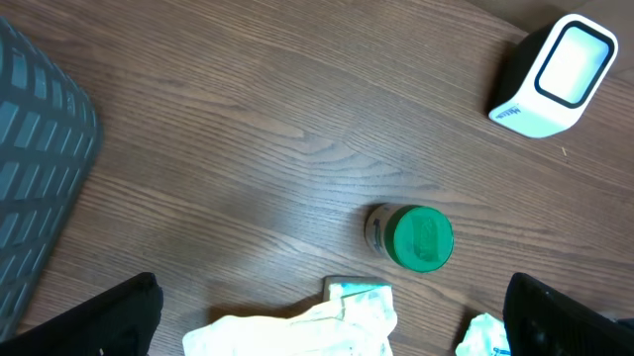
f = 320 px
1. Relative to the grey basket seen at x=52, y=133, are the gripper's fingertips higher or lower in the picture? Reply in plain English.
In the picture, the gripper's fingertips appear lower than the grey basket seen at x=52, y=133.
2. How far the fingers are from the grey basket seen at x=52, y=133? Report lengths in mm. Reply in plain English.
The gap from the gripper tips to the grey basket is around 243 mm.
